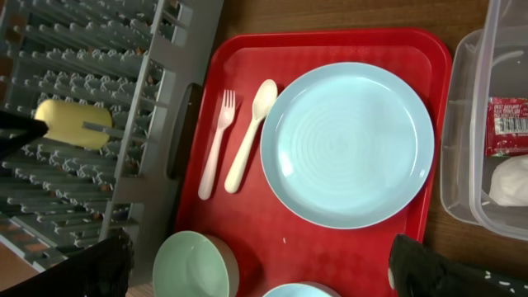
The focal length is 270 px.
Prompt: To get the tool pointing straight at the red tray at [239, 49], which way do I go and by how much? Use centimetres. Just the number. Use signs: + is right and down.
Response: -3.5, -3.9

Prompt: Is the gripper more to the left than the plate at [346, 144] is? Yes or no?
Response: Yes.

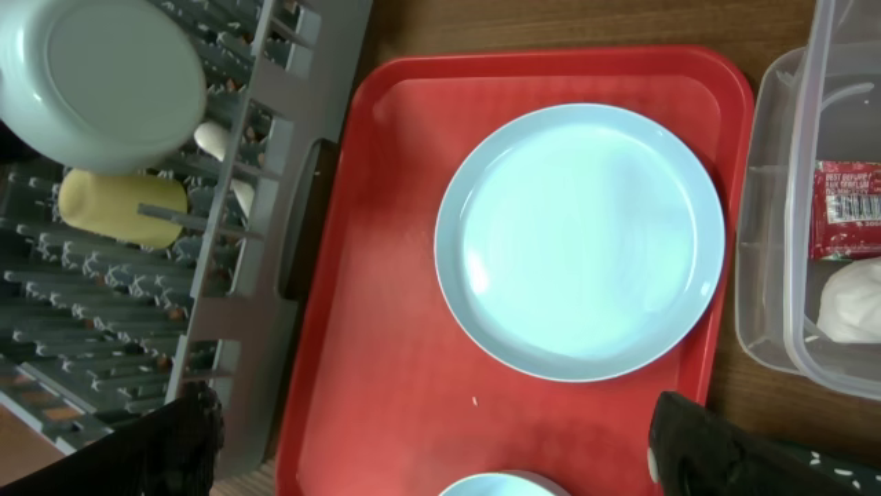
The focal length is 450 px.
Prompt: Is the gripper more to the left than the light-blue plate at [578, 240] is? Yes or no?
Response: Yes.

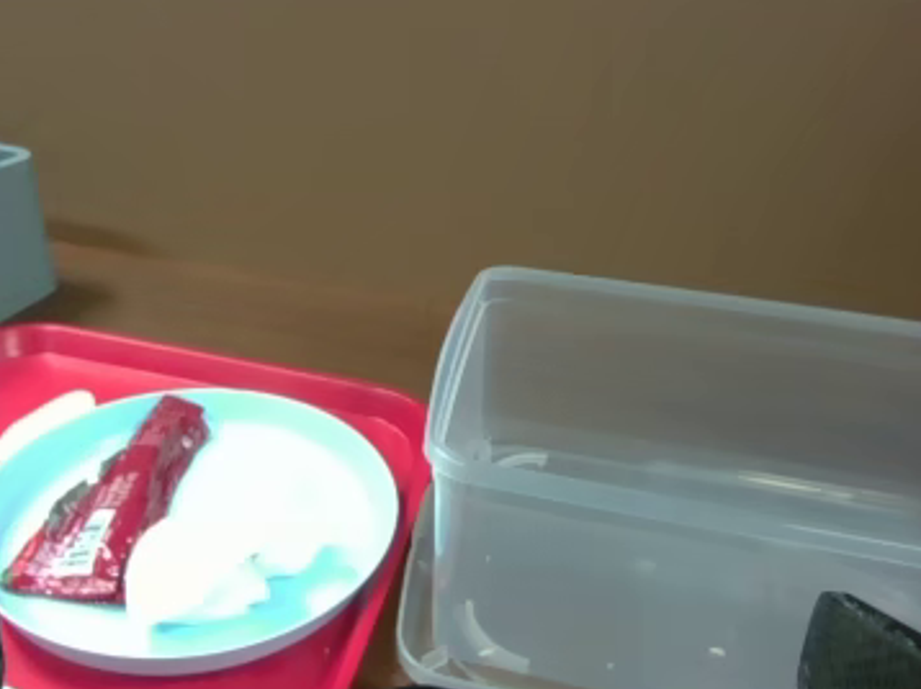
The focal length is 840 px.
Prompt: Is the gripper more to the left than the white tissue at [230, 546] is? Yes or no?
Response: No.

